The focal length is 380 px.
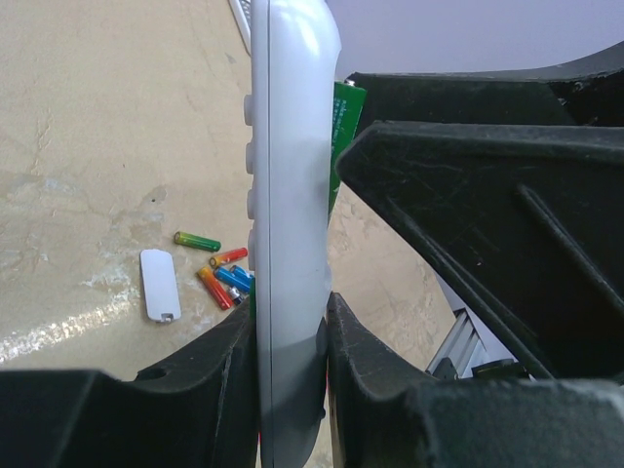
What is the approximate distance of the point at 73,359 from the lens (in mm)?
239

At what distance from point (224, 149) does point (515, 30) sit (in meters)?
0.576

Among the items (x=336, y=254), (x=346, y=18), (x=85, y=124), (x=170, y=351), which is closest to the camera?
(x=170, y=351)

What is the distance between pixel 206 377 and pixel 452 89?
3.95 inches

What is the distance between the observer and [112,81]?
0.351 metres

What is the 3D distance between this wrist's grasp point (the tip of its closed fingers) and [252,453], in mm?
59

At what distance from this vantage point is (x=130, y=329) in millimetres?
274

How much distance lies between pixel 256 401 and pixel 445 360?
1.916 ft

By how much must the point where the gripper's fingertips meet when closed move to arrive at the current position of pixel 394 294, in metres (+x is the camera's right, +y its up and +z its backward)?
(0.129, -0.067, -0.454)

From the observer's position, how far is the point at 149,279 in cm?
29.7

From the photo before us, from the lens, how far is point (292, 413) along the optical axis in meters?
0.104

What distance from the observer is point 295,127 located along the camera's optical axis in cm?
8.0

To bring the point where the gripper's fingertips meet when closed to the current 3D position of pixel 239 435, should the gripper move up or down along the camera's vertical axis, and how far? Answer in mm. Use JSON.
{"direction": "down", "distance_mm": 20}

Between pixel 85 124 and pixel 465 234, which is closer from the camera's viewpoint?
pixel 465 234

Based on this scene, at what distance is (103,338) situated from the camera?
25.7cm

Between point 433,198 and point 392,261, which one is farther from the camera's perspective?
point 392,261

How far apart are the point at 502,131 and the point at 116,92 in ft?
1.223

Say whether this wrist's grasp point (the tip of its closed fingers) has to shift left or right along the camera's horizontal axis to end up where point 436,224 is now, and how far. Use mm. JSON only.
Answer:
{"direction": "right", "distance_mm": 34}

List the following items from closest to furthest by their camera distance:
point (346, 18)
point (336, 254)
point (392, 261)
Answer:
point (336, 254), point (392, 261), point (346, 18)

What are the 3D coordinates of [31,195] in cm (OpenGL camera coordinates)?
(-19.8, 2.9, -25.9)

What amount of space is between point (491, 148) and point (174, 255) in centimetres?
30.1

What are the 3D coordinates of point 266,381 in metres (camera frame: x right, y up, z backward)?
(-0.013, -0.038, -0.099)

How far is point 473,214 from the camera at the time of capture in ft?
0.260

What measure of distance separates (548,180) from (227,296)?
304 millimetres

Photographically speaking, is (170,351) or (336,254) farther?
(336,254)

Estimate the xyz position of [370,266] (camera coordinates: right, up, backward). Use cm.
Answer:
(8.0, -4.5, -58.1)

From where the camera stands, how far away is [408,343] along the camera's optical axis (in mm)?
573
